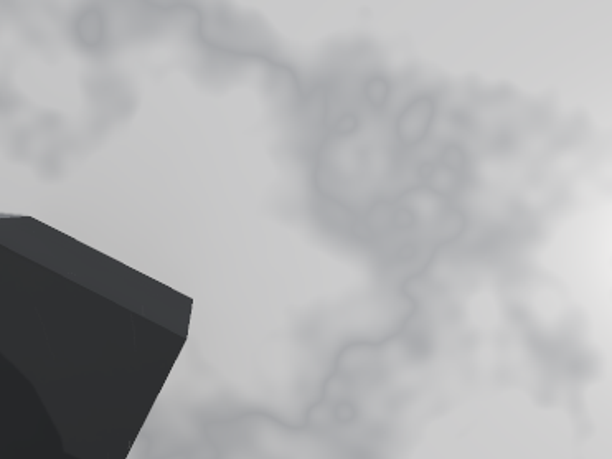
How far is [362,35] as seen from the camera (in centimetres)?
12.0

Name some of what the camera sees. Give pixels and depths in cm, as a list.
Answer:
- cube (22, 380): 7.9 cm

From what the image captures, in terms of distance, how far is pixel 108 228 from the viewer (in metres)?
0.114

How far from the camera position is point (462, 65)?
0.123 meters

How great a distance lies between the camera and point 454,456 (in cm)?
12.6

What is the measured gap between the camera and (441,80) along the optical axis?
0.123 meters

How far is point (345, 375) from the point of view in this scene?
0.122m

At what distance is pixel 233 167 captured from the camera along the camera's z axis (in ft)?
0.384
